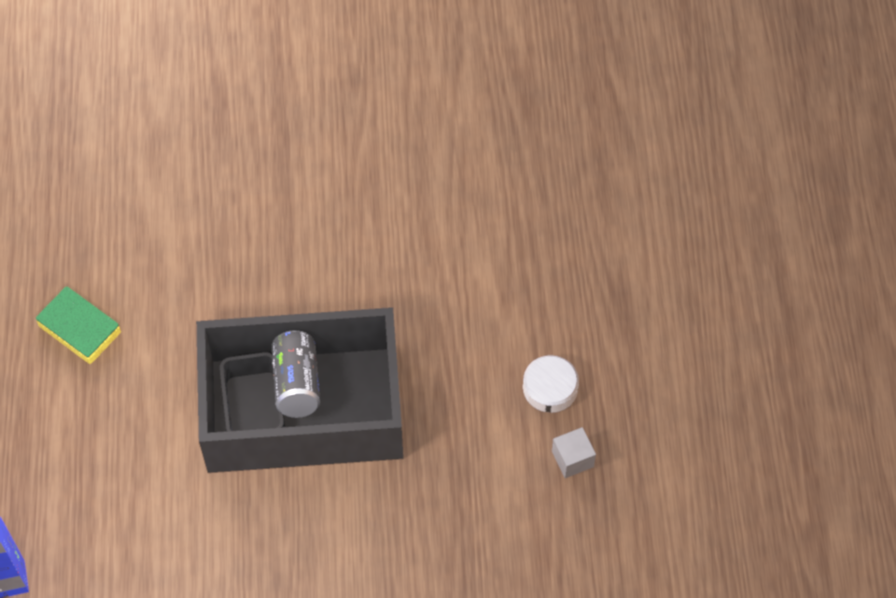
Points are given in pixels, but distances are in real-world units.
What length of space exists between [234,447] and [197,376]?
0.400ft

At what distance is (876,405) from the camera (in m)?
3.10

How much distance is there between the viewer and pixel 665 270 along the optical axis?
10.523 ft

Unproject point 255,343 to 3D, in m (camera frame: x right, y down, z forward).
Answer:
(-0.298, 0.069, 3.086)

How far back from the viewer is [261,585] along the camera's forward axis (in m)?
2.96

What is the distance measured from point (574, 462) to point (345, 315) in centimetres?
41.2

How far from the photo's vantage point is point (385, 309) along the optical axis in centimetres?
304.1

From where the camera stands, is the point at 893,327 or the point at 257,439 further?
the point at 893,327

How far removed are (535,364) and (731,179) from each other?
0.49m

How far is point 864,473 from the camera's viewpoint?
304.3cm

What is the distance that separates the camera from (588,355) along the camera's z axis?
123.52 inches

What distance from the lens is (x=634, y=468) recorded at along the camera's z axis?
3.05m

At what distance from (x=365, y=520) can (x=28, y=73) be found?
1001 mm

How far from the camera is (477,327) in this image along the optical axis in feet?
10.37

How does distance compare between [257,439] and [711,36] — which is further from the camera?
[711,36]

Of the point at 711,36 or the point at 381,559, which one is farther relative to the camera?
the point at 711,36

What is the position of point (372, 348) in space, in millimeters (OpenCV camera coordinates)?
(-118, 78, 3135)
